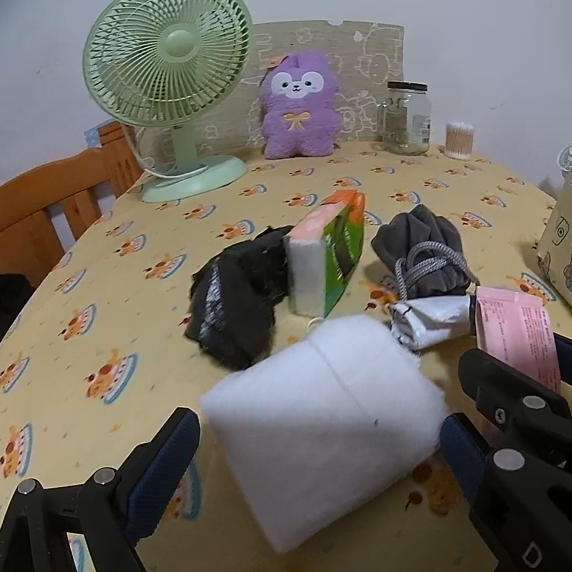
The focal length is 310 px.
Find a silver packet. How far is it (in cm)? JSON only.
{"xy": [431, 319], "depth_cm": 13.6}
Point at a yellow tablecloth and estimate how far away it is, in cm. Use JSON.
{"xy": [86, 294], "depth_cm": 22.2}
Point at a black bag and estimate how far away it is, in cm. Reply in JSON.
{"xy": [239, 303], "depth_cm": 14.0}
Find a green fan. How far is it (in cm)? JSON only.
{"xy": [167, 95], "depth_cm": 25.6}
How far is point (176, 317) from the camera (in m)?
0.193
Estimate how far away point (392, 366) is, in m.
0.121
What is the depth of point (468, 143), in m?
0.471
